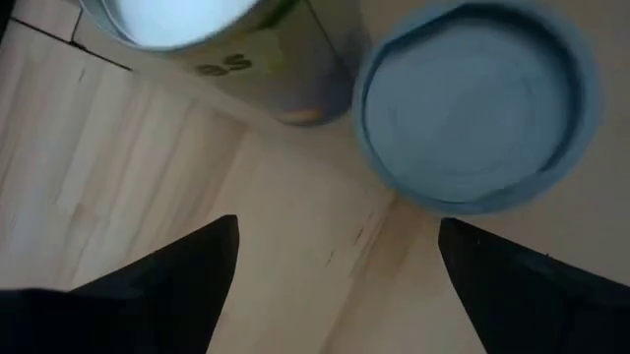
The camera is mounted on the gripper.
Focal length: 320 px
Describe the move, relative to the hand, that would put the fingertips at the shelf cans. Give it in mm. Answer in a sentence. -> Measured from the fingertips in the gripper frame, the shelf cans lies 36 millimetres to the right, 45 millimetres up and 3 millimetres back.
